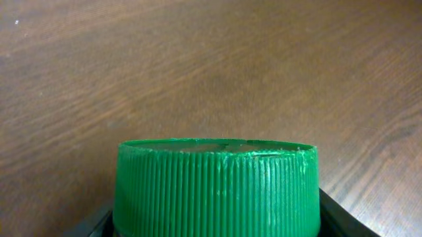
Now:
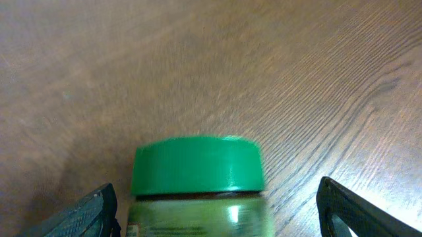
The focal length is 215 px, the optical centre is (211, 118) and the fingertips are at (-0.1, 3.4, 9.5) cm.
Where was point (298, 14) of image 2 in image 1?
[317, 60]
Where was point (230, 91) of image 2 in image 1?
[252, 129]
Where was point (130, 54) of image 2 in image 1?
[165, 91]
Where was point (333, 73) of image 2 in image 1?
[350, 116]
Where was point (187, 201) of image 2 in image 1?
out of view
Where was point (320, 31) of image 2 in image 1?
[337, 76]
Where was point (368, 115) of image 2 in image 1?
[384, 159]
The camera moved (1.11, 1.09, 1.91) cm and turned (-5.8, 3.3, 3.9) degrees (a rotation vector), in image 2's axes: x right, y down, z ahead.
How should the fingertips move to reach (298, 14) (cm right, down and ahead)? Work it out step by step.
Match in image 1: (317, 60)
Lens distortion: small
Corrected for the turn = (317, 60) rotated by (5.8, -3.3, -3.9) degrees = (300, 31)
Shift in y = 31 − 14 = 17 px
Pixels from centre = 31 − 118 = -87 px
Depth = (focal length × move down − pixels from centre × move ahead) ÷ shift = (215 × 1.09 − (-87) × 1.91) ÷ 17 = (234.35 − (-166.17)) ÷ 17 = 400.52 ÷ 17 = 23.6 cm
Right of the camera ≈ 9.6 cm
Down from the camera ≈ -11.5 cm
From the fingertips = (right, down, depth) − fingertips = (9.6, -11.5, 23.6) − (-0.1, 3.4, 9.5) = (9.7, -14.9, 14.1) cm
If I closed now, would that point be between the fingertips? no
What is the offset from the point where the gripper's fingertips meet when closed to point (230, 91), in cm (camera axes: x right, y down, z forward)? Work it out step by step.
Match in image 1: (252, 129)
Lens distortion: small
Corrected for the turn = (252, 129) rotated by (5.8, -3.3, -3.9) degrees = (239, 105)
Shift in y = 105 − 91 = 14 px
Pixels from centre = 105 − 118 = -13 px
Depth = (focal length × move down − pixels from centre × move ahead) ÷ shift = (215 × 1.09 − (-13) × 1.91) ÷ 14 = (234.35 − (-24.83)) ÷ 14 = 259.18 ÷ 14 = 18.5 cm
Right of the camera = (x − centre x) × depth ÷ focal length = (230 − 211) × 18.5 ÷ 215 = 1.6 cm
Down from the camera = (y − centre y) × depth ÷ focal length = (91 − 118) × 18.5 ÷ 215 = -2.3 cm
From the fingertips = (right, down, depth) − fingertips = (1.6, -2.3, 18.5) − (-0.1, 3.4, 9.5) = (1.7, -5.7, 9.0) cm
If I closed now, would that point be between the fingertips? no
